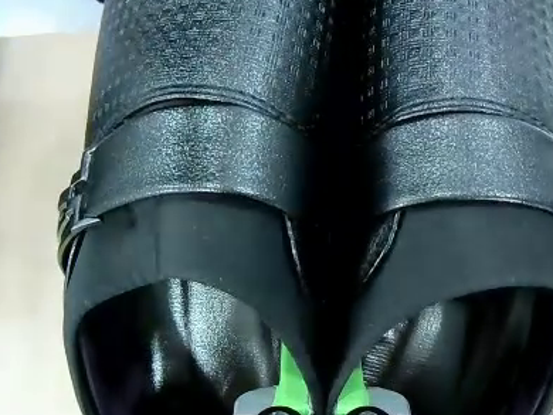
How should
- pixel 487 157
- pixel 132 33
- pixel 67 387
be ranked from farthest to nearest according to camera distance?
pixel 67 387
pixel 132 33
pixel 487 157

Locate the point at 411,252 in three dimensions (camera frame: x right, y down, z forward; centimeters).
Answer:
(2.9, 1.0, 10.8)

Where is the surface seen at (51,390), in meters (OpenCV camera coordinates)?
(-0.151, 0.120, 0.304)

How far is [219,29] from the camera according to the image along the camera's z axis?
12.8cm

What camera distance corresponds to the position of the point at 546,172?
4.31 inches

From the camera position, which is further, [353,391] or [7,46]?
[7,46]

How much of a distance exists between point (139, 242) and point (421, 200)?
63 millimetres

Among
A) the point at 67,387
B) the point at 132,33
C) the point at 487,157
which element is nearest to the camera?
the point at 487,157

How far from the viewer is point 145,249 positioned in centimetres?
11.1

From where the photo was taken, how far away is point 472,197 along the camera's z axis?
0.107m

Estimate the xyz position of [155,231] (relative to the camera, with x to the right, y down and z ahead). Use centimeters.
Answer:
(-2.7, 0.5, 11.2)

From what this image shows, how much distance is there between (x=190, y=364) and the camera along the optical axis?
14.0 centimetres

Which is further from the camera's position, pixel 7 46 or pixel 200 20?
pixel 7 46

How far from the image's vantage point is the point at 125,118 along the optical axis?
12.8 centimetres

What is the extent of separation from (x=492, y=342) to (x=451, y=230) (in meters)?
0.042

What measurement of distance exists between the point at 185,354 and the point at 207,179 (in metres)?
0.055

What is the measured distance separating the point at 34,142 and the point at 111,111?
0.717 ft

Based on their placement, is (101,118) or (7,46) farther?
(7,46)

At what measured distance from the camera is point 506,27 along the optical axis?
123mm

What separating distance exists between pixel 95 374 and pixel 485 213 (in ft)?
0.344

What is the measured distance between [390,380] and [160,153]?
87 mm

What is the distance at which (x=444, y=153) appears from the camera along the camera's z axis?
0.371ft

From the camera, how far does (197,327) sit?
139mm
